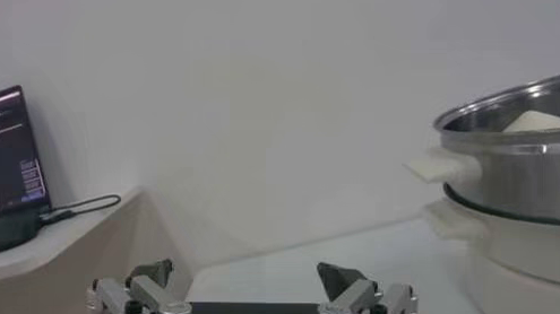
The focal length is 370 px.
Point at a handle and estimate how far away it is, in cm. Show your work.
Pixel: (445, 165)
Opposite edges: (404, 165), (480, 165)
Span in pixels = 480 − 404 = 76 px
Actual span ≈ 6.9 cm
Depth = focal length × actual span / span in pixels = 370 × 6.9 / 76 = 33.6 cm
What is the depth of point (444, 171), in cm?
34.2
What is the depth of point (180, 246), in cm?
77.8
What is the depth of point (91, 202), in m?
0.671
